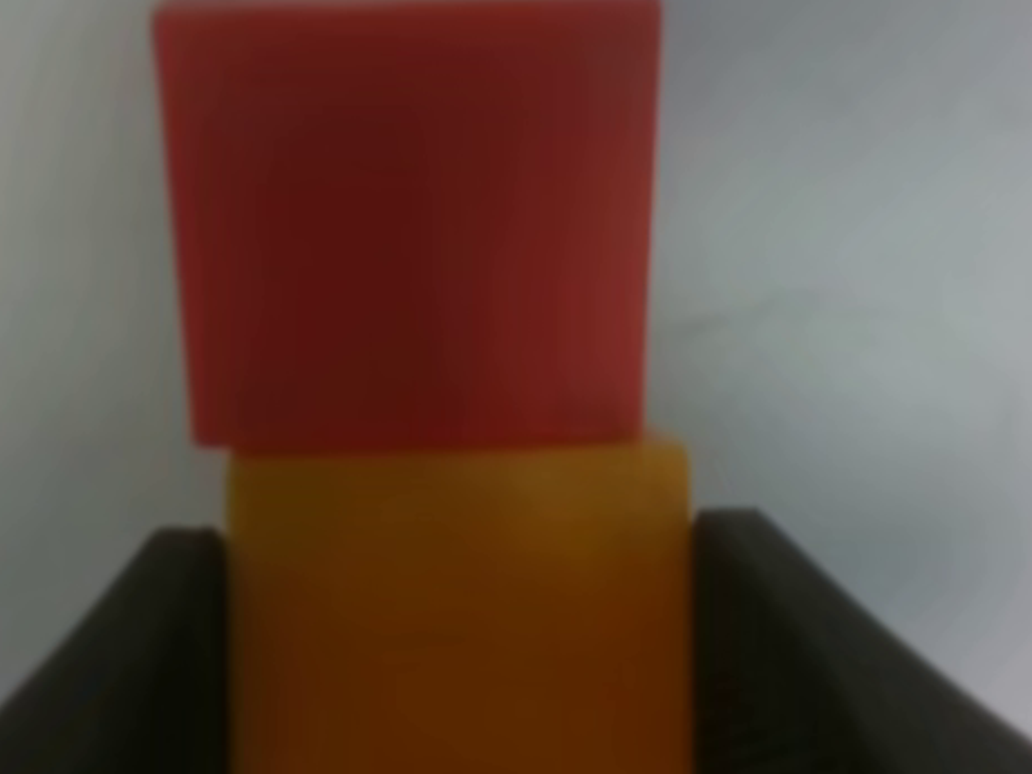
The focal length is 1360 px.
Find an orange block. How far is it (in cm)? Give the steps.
Pixel: (453, 647)
Edge pixels: (232, 614), (688, 609)
Apparent size = sqrt((688 - 232)**2 + (614 - 609)**2) = 456 px
Actual size ~ 4.0 cm
Distance = focal length * actual size / apparent size = 1360 * 4.0 / 456 = 11.9 cm
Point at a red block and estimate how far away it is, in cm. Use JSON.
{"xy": [408, 189], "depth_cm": 11.0}
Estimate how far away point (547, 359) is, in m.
0.117
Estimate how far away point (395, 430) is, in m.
0.118
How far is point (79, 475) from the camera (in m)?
0.169
